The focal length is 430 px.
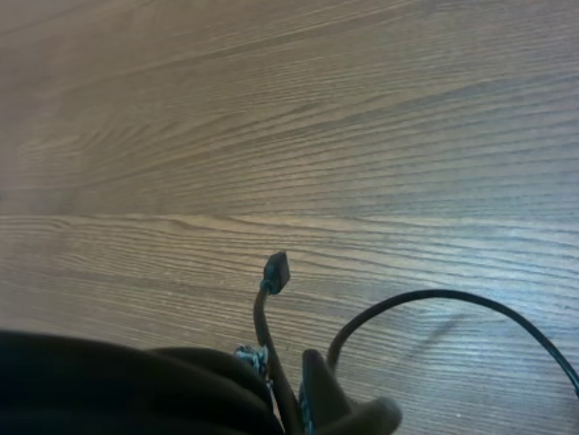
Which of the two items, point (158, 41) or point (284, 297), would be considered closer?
point (284, 297)

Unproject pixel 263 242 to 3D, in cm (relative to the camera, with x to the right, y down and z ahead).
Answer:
(-2.5, 2.4, 40.7)

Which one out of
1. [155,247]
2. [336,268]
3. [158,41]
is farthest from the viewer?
[158,41]

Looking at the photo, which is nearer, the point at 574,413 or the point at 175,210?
the point at 574,413

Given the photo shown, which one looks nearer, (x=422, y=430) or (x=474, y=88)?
(x=422, y=430)

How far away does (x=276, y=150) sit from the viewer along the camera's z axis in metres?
0.434

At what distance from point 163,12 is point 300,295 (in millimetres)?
469

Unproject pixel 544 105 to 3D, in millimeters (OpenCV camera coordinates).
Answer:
(197, -86, 326)

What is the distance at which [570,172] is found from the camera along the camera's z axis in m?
0.304

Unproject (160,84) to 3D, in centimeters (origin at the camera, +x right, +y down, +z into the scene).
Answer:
(-16.9, -17.4, 55.6)

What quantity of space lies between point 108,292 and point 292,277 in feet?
0.764

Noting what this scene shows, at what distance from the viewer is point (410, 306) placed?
12.89 inches

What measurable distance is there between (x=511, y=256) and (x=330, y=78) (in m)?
0.241

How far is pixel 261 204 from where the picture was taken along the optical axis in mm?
421

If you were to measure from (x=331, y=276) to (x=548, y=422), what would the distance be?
0.587ft

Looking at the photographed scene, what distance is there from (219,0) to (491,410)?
1.778 feet

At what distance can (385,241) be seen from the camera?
352 millimetres

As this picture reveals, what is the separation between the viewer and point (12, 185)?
2.133 feet

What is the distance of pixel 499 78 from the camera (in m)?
0.349

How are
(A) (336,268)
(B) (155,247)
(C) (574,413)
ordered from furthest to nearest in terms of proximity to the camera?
(B) (155,247) > (A) (336,268) > (C) (574,413)

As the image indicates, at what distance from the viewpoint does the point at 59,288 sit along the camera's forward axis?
52.5 centimetres

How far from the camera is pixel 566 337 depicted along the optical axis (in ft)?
0.907

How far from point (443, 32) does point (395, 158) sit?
12.9 centimetres
